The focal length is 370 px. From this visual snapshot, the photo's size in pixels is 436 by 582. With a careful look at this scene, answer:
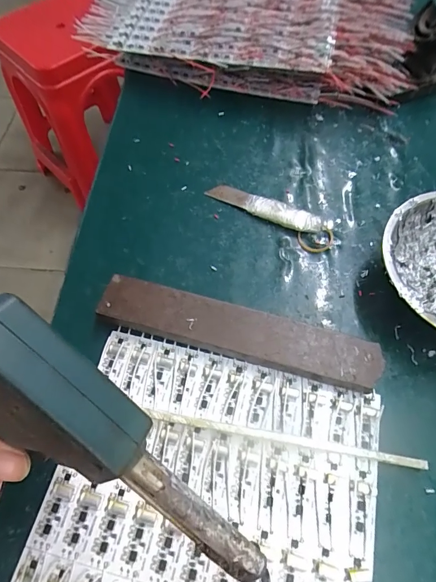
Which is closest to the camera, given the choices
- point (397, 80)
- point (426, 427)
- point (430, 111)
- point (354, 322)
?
point (426, 427)

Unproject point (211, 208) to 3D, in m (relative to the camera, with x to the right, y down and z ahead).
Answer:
(-0.006, -0.074, 0.330)

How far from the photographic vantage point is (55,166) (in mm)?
1472

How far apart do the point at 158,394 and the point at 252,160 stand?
22.6 cm

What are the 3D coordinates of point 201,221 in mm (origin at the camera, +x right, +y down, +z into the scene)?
(-15, -61, 324)

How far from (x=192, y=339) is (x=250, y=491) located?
0.102m

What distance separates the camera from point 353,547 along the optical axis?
21.6 centimetres

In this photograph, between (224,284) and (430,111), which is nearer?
(224,284)

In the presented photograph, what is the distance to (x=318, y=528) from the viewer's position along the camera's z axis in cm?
22.0

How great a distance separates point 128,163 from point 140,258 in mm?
114

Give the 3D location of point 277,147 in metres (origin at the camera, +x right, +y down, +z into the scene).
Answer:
(0.057, -0.137, 0.355)

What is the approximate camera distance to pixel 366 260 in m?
0.302

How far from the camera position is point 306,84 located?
37.8 centimetres

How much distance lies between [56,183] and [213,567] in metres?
1.426

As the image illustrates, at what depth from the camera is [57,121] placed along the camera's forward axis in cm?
108.4

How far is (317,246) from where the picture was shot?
309 millimetres

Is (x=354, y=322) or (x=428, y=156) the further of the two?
(x=428, y=156)

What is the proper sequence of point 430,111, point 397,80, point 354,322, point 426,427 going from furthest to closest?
point 430,111
point 397,80
point 354,322
point 426,427

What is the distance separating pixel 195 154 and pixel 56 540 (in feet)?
1.036

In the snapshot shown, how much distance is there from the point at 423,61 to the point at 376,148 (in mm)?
99

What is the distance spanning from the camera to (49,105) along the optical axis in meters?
1.037

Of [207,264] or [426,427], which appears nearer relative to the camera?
[426,427]

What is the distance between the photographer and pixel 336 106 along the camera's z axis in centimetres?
37.2
